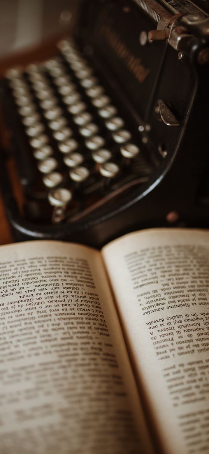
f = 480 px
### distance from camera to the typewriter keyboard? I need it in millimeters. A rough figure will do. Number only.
464

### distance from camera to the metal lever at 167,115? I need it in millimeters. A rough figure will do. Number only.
357

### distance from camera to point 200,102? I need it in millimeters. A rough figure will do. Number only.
340

